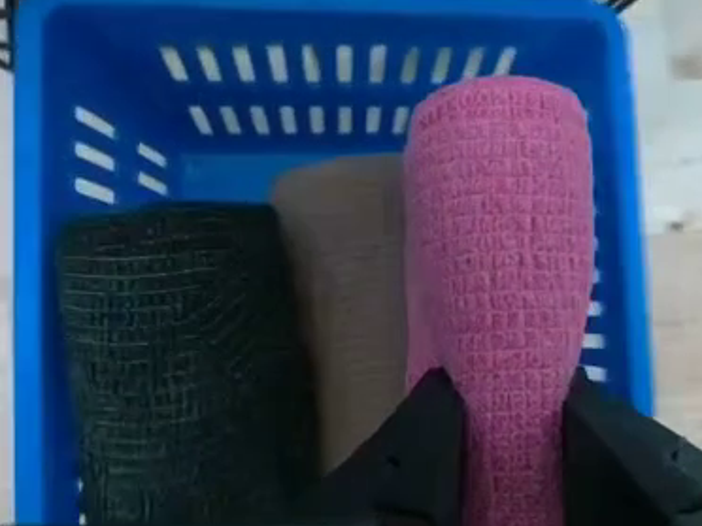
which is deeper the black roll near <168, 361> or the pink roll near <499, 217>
the black roll

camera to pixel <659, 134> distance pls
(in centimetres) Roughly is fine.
around 18cm

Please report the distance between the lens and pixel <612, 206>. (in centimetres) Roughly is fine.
around 12cm

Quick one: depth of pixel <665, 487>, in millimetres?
around 58mm

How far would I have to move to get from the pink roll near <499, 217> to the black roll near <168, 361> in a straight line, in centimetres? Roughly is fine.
around 6cm

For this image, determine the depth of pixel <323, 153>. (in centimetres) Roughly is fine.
around 18cm

